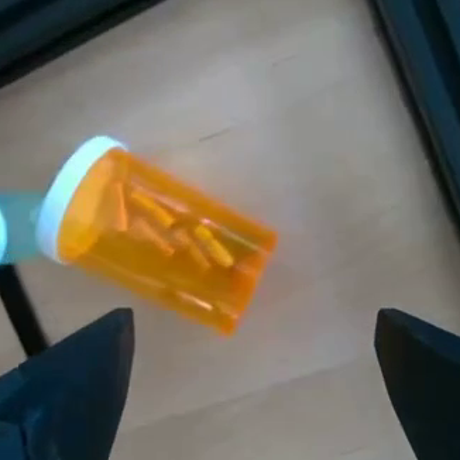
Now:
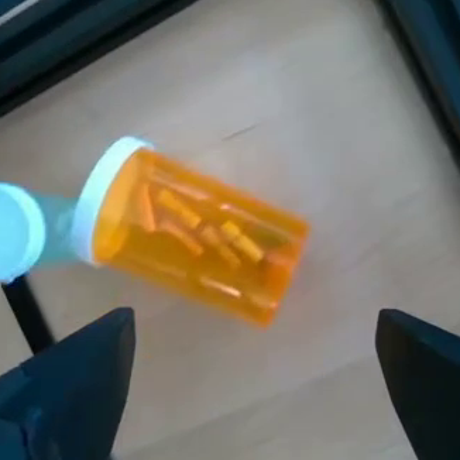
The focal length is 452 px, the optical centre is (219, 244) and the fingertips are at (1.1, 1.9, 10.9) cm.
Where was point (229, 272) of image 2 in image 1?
[199, 275]
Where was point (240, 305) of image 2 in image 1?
[207, 309]
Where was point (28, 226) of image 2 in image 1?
out of view
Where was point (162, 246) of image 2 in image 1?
[133, 245]
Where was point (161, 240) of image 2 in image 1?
[133, 239]
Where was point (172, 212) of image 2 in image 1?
[146, 211]
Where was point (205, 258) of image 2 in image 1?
[176, 259]
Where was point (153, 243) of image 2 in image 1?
[123, 243]
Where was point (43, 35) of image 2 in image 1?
[18, 21]
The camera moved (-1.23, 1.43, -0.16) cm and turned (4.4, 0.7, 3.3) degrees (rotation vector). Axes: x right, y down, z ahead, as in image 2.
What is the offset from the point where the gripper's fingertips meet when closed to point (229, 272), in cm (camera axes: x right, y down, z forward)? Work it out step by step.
Match in image 1: (199, 275)
Lens distortion: small
With the camera's turn undone = (199, 275) rotated by (-4.4, -0.7, -3.3) degrees = (196, 311)
Shift in y = 311 - 272 = 39 px
Pixels from centre = 311 - 244 = 67 px
Depth = (focal length × move down - pixels from centre × move ahead) / shift = (452 × 1.43 - 67 × (-0.16)) / 39 = (646.36 - (-10.72)) / 39 = 657.08 / 39 = 16.8 cm
Right of the camera = (x - centre x) × depth / focal length = (229 - 219) × 16.8 / 452 = 0.4 cm
Down from the camera = (y - centre y) × depth / focal length = (272 - 244) × 16.8 / 452 = 1.0 cm
Offset = (right, down, depth) - fingertips = (0.4, 1.0, 16.8) - (1.1, 1.9, 10.9) = (-0.7, -0.9, 5.9) cm
Is that point where the fingertips would close? no
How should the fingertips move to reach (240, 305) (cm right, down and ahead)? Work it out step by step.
Match in image 1: (207, 309)
Lens distortion: small
With the camera's turn undone = (207, 309) rotated by (-4.4, -0.7, -3.3) degrees = (206, 346)
Shift in y = 346 - 305 = 41 px
Pixels from centre = 346 - 244 = 102 px
Depth = (focal length × move down - pixels from centre × move ahead) / shift = (452 × 1.43 - 102 × (-0.16)) / 41 = (646.36 - (-16.32)) / 41 = 662.68 / 41 = 16.2 cm
Right of the camera = (x - centre x) × depth / focal length = (240 - 219) × 16.2 / 452 = 0.8 cm
Down from the camera = (y - centre y) × depth / focal length = (305 - 244) × 16.2 / 452 = 2.2 cm
Offset = (right, down, depth) - fingertips = (0.8, 2.2, 16.2) - (1.1, 1.9, 10.9) = (-0.3, 0.3, 5.3) cm
Is that point where the fingertips would close? no
